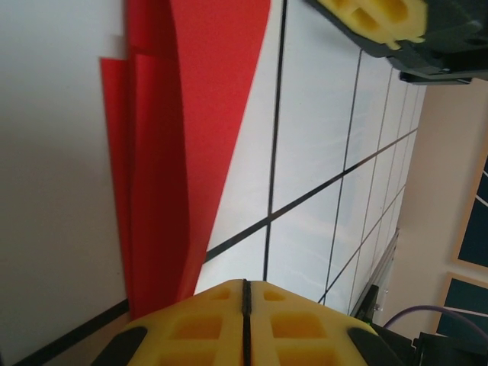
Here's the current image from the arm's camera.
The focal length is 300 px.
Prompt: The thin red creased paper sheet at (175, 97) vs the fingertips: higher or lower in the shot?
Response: higher

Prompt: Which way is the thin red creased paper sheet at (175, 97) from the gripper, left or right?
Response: left

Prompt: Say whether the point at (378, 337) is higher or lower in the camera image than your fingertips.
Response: lower

